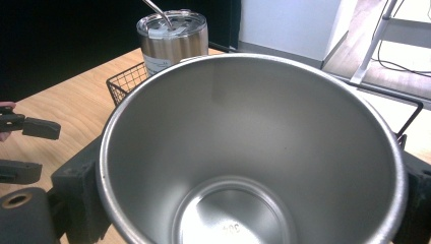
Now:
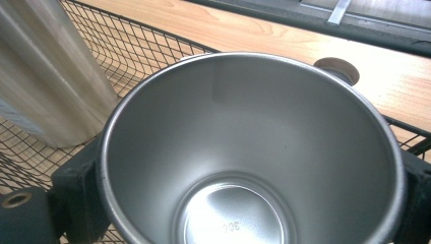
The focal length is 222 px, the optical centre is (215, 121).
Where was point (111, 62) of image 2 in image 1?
hidden
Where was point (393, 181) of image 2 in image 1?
on the gripper
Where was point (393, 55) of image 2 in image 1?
[390, 107]
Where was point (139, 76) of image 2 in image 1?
hidden
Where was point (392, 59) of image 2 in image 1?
[389, 110]
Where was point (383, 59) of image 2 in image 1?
[383, 109]
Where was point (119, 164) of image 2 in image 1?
on the gripper
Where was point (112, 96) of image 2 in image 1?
hidden
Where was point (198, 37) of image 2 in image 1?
hidden
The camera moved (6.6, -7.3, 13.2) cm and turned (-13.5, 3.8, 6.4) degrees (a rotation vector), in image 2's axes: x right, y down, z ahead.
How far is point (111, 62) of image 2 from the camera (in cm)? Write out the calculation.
In image 1: hidden, so can't triangulate
Depth ≈ 28.0 cm
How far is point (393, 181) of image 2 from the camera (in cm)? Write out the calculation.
In image 1: it moves with the camera, so can't triangulate
Depth ≈ 6.0 cm
